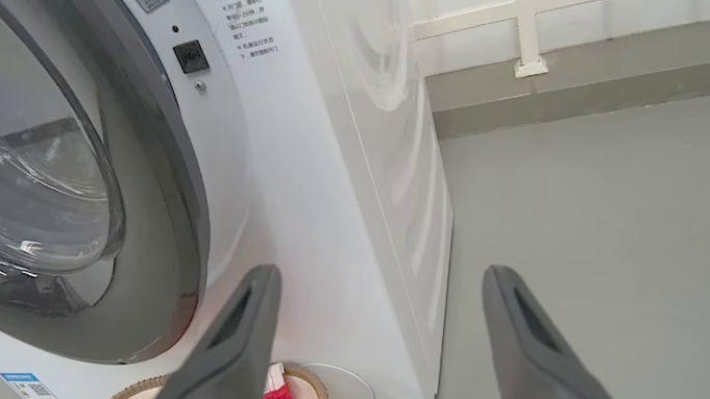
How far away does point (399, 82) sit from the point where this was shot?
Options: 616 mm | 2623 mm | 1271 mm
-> 616 mm
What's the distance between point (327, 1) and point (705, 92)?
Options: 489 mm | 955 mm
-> 955 mm
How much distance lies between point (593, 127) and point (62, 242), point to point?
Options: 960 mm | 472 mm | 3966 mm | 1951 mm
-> 960 mm
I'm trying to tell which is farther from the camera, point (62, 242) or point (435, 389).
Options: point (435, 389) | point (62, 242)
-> point (435, 389)
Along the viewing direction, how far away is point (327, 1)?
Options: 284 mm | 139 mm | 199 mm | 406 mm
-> 406 mm
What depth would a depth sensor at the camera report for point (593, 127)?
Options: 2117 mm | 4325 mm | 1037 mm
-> 1037 mm
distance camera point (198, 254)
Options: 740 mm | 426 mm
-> 426 mm
